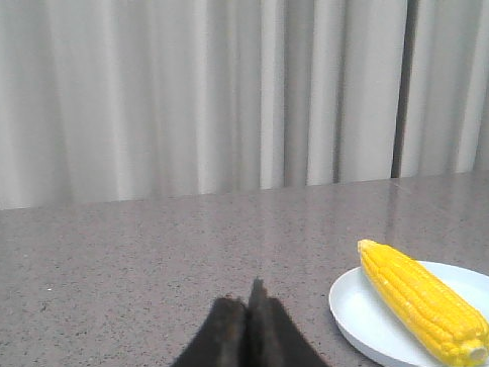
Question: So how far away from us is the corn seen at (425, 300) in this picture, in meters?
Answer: 0.417 m

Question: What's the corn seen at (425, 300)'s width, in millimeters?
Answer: 51 mm

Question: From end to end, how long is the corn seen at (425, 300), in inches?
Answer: 6.1 in

